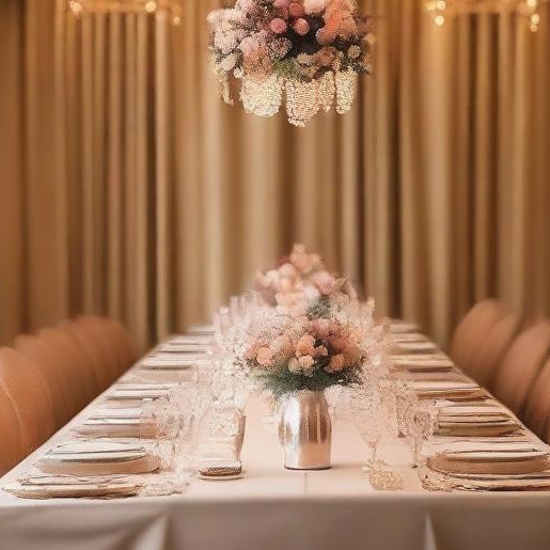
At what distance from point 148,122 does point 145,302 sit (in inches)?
39.9

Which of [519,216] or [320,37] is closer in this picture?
[320,37]

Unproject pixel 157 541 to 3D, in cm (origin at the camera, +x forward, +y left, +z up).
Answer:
(303, 27, -60)

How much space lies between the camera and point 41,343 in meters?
5.26

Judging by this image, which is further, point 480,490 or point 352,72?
point 352,72

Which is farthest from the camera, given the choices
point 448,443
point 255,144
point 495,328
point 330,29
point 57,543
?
point 255,144

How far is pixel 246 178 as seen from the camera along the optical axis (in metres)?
7.33

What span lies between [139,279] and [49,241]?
0.55 metres

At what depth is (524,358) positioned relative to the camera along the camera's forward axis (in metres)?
5.27

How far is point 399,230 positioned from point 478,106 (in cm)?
82

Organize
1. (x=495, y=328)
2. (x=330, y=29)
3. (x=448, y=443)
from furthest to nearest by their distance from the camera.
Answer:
(x=495, y=328) > (x=330, y=29) > (x=448, y=443)

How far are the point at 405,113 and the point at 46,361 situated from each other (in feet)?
9.46

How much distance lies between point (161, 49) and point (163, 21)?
16 centimetres

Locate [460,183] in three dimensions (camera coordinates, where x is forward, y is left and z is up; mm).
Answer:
(7307, -1036, 512)

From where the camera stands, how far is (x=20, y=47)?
7330 mm

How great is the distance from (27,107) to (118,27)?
681mm

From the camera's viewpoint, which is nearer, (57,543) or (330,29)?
(57,543)

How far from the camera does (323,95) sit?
486cm

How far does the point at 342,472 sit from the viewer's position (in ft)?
11.0

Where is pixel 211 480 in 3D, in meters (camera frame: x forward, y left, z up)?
(3.24, 0.15, -0.50)

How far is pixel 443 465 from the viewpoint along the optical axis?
3275 mm

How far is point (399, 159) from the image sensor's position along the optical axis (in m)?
7.30

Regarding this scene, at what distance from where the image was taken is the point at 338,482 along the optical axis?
3.23 m
